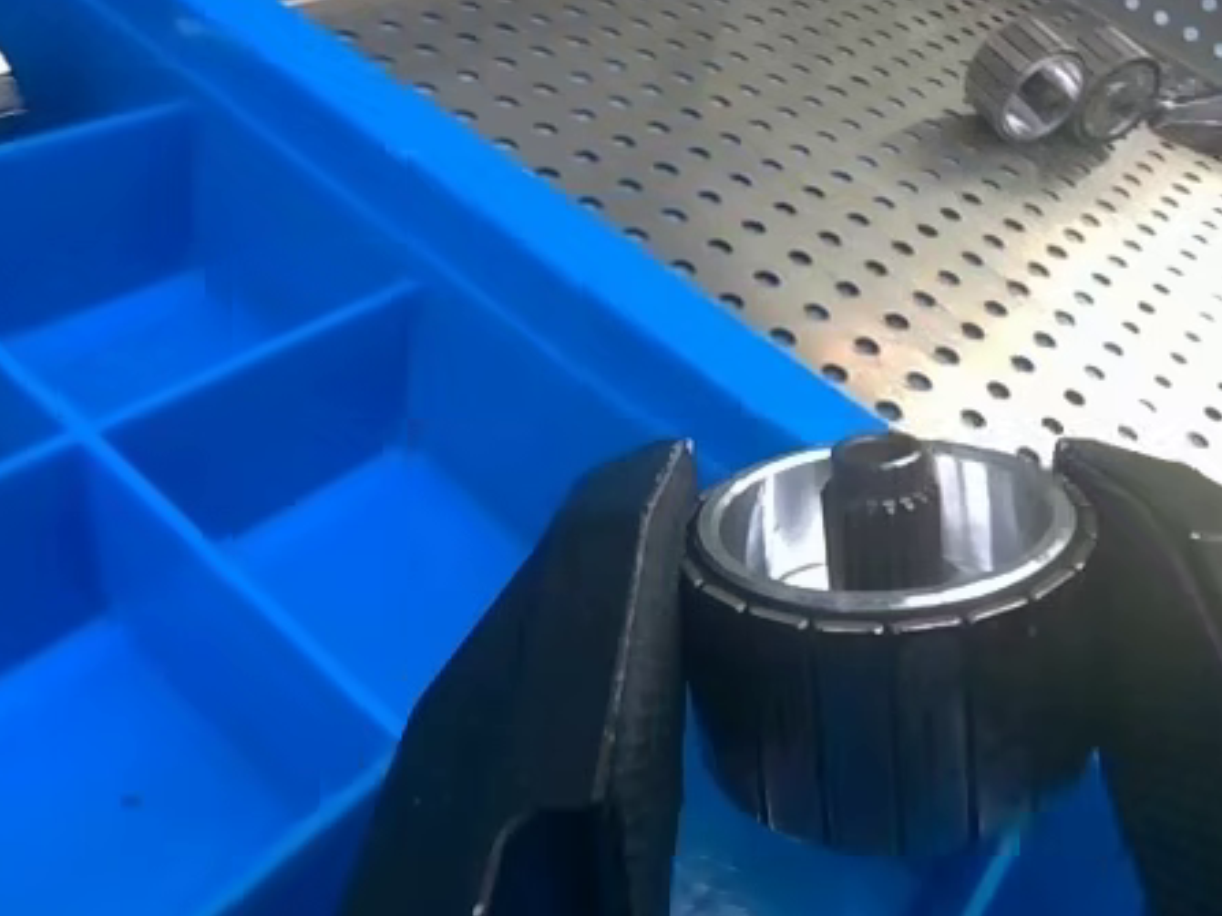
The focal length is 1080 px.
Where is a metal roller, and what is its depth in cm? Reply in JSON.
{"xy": [887, 654], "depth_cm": 7.2}
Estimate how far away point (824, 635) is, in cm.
7.3
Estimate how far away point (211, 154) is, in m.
0.173
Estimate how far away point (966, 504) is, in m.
0.092
